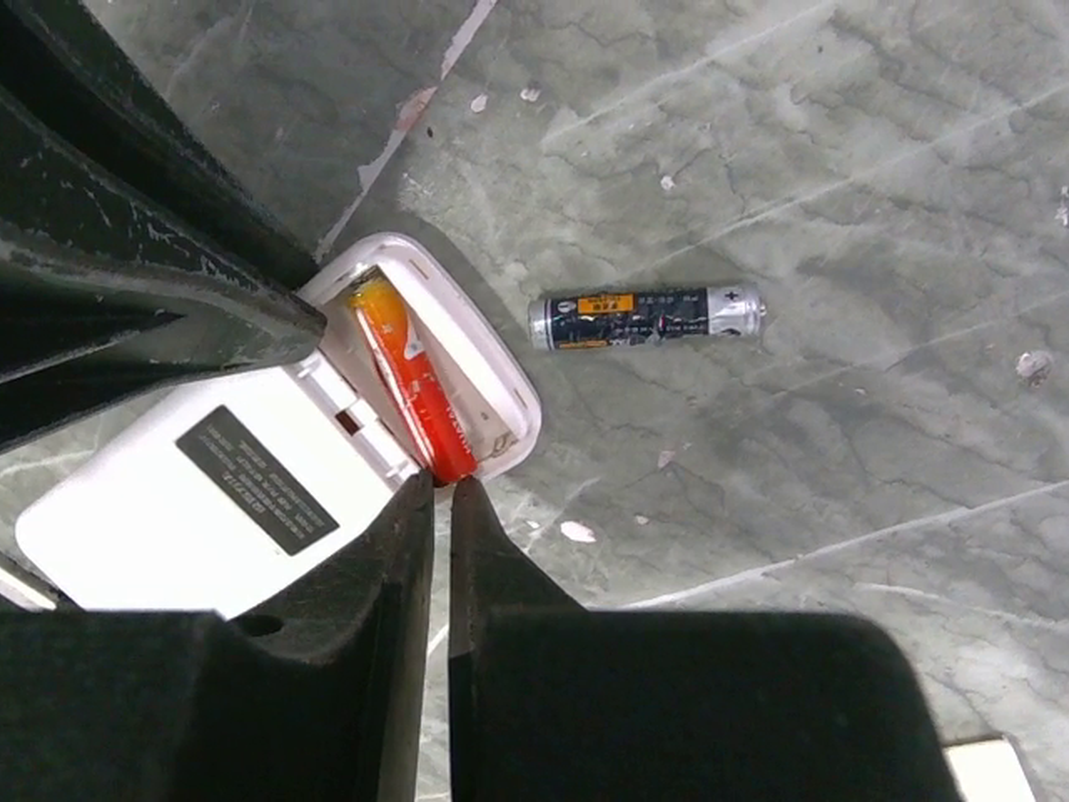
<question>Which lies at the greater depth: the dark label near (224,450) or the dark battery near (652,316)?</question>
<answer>The dark label</answer>
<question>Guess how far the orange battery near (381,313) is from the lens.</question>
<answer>About 0.14 metres</answer>
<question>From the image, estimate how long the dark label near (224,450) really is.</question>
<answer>About 0.04 metres</answer>
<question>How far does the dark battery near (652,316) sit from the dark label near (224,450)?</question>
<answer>About 0.10 metres</answer>
